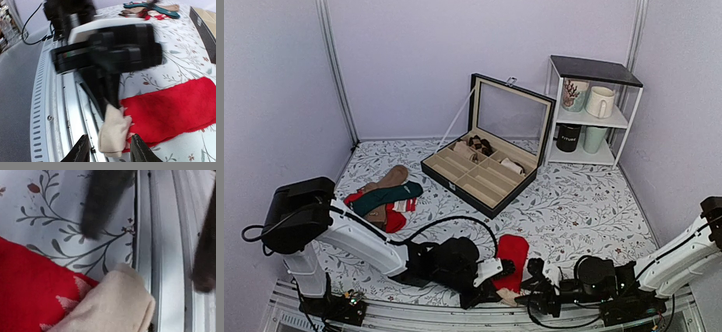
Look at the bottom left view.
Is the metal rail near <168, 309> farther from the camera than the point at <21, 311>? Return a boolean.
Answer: true
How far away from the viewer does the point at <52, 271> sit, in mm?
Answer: 104
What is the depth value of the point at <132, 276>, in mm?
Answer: 99
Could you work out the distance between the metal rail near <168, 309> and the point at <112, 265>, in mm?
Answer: 48
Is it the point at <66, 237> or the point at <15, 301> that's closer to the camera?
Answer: point at <15, 301>
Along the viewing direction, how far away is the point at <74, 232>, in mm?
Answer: 132
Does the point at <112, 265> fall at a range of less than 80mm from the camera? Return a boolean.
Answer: false
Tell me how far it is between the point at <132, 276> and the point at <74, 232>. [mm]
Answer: 52
